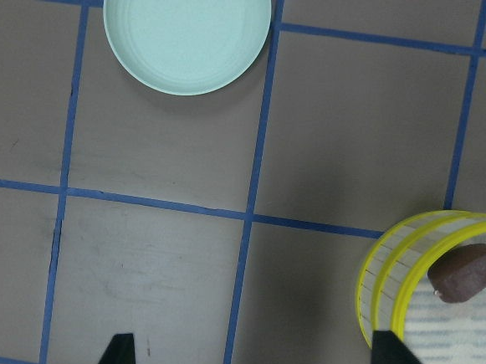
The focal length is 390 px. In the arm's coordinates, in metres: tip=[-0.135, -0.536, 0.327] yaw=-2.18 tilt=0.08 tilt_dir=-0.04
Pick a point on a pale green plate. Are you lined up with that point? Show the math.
Pale green plate: pixel (181, 46)
Where the gripper would land: (242, 238)
Gap right in the image ≈ -0.072 m
Gap up in the image ≈ 0.240 m
Image right, in the arm's axes = (cos(yaw), sin(yaw)) = (cos(-2.18), sin(-2.18)) = (-0.572, -0.820)
Image up, in the arm's axes = (-sin(yaw), cos(yaw)) = (0.820, -0.572)
Move = gap right · image right + gap up · image up = -0.072 · (-0.572, -0.820) + 0.240 · (0.820, -0.572) = (0.238, -0.078) m
Target = tip + move = (-0.135, -0.536) + (0.238, -0.078) = (0.103, -0.614) m
Length of the move = √(0.238² + (-0.078)²) = 0.250 m
Lined up (within 0.02 m)? 0.250 ≥ 0.02, so no
